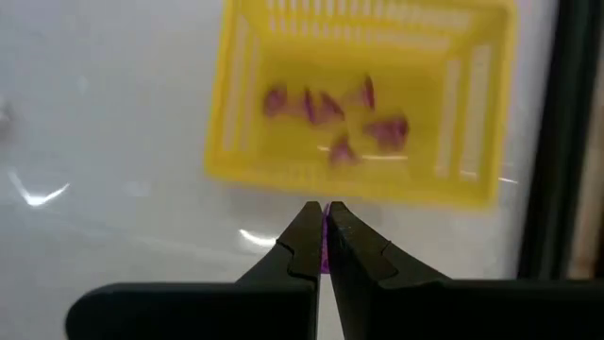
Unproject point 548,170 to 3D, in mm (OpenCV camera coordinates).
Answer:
(167, 0, 204)

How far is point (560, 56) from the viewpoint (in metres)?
0.206

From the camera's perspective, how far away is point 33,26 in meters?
0.219

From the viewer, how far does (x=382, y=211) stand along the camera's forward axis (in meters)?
0.217

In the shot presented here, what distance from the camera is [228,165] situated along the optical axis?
173 millimetres

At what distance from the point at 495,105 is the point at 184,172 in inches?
7.72

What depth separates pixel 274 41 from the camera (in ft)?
0.686

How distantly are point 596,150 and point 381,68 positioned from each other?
0.525 ft

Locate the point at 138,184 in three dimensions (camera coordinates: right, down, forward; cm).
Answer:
(-11.4, 1.0, 21.8)

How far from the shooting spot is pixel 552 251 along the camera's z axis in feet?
0.661

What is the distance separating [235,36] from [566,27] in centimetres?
21.7

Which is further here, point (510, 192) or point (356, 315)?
point (510, 192)

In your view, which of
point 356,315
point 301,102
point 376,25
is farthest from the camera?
point 301,102

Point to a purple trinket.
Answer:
[324, 254]

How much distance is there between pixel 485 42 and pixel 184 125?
195 mm

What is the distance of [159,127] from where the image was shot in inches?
8.58

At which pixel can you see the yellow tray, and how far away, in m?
(473, 123), 0.178 m

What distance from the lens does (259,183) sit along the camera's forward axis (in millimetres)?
160
